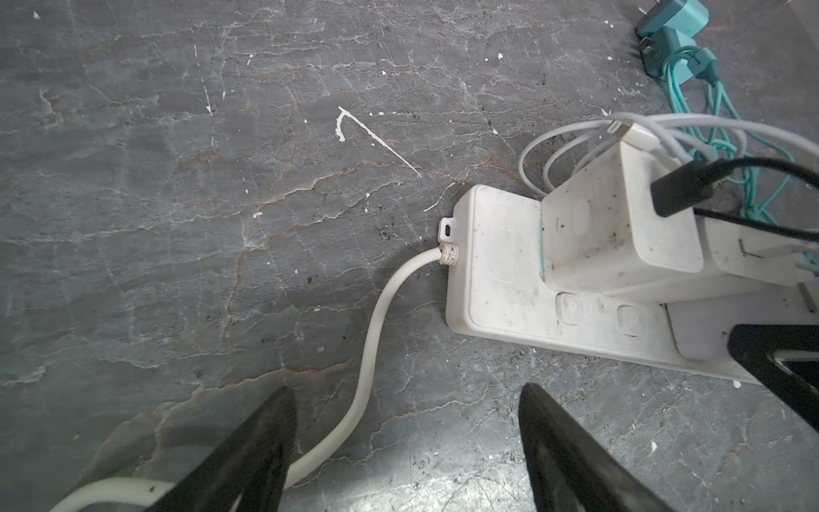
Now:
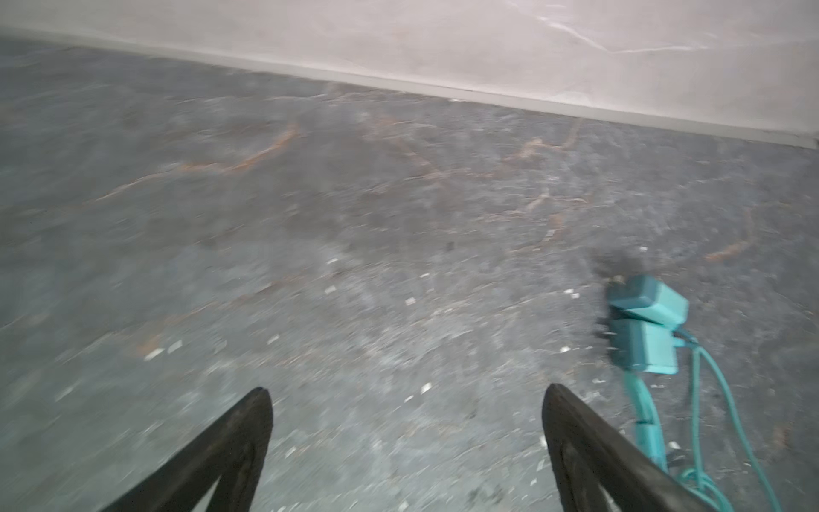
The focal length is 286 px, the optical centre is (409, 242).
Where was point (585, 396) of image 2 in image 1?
[630, 91]
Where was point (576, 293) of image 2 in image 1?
[611, 24]
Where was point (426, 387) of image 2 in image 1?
[499, 55]
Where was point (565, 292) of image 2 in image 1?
[603, 22]
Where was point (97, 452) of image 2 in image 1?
[179, 32]
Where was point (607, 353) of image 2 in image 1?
[642, 67]
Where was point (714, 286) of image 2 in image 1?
[712, 47]
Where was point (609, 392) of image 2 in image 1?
[647, 93]
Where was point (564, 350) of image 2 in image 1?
[609, 58]
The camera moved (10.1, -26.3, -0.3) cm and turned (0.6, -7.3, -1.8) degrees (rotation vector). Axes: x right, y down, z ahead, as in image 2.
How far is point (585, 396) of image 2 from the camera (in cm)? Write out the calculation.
Same point in image 1: (630, 91)
Lens distortion: small, but non-square pixels can throw off triangulation
Estimated depth ~ 26.1 cm
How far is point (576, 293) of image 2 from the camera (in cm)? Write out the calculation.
Same point in image 1: (611, 24)
Lens distortion: small, but non-square pixels can throw off triangulation
Estimated depth ~ 29.0 cm
